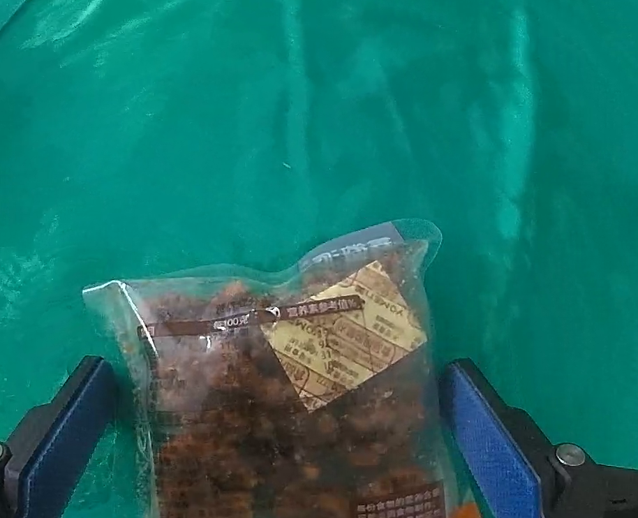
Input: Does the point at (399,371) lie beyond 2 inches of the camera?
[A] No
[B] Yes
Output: [B] Yes
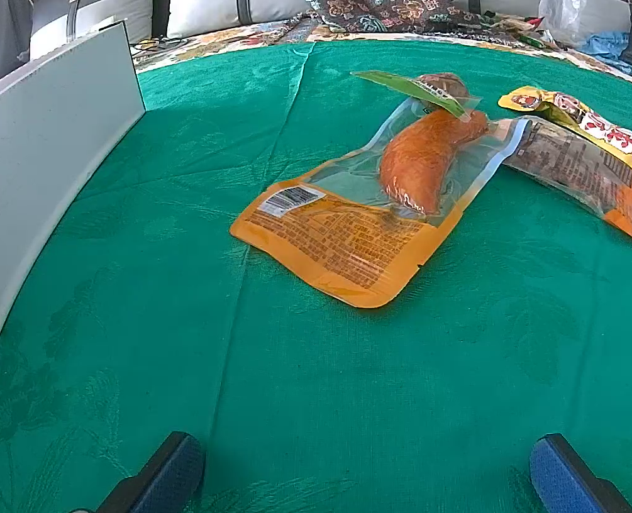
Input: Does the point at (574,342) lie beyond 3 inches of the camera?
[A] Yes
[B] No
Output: [A] Yes
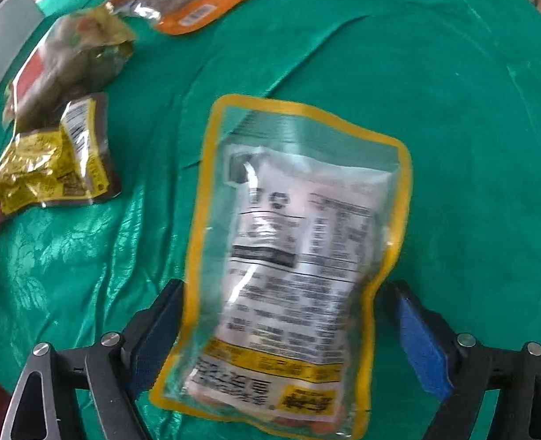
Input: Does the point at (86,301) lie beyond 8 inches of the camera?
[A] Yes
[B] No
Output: [B] No
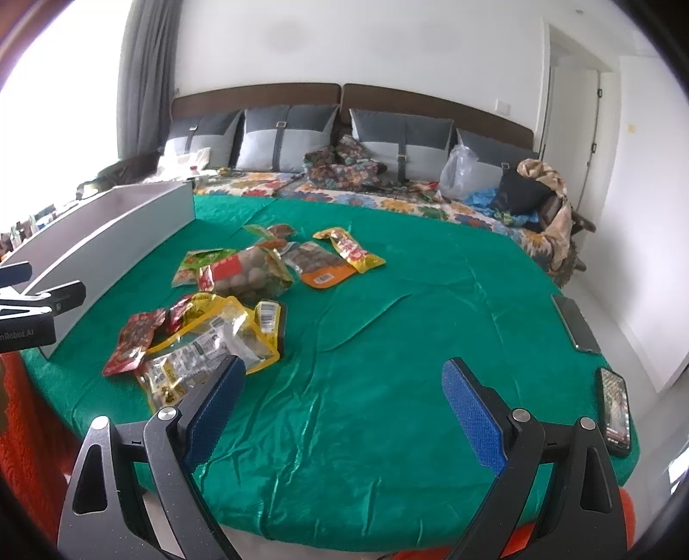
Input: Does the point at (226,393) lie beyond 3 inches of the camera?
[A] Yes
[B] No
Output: [A] Yes
